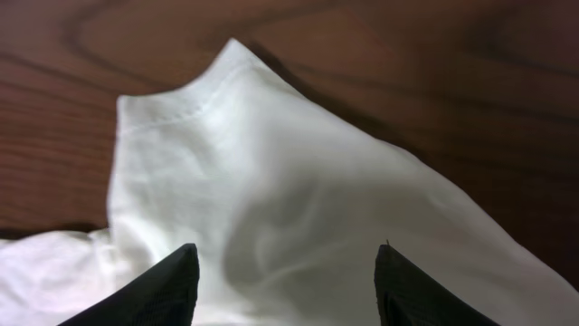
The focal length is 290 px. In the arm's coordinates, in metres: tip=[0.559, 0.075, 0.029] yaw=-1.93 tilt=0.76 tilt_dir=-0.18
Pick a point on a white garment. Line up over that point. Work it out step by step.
White garment: at (251, 179)
Going straight down, the gripper lands at: (299, 266)
Error right in the image ~ -0.022 m
Error up in the image ~ 0.039 m
Image right, in the arm's axes = (cos(yaw), sin(yaw)) = (cos(-1.93), sin(-1.93)) = (-0.352, -0.936)
Image up, in the arm's axes = (-sin(yaw), cos(yaw)) = (0.936, -0.352)
Move = error right * image right + error up * image up = -0.022 * (-0.352, -0.936) + 0.039 * (0.936, -0.352) = (0.044, 0.007) m
Goal = tip + move = (0.559, 0.075) + (0.044, 0.007) = (0.603, 0.082) m
Distance to move = sqrt(0.044**2 + 0.007**2) = 0.045 m
Already lined up (within 0.02 m)? 0.045 >= 0.02, so no
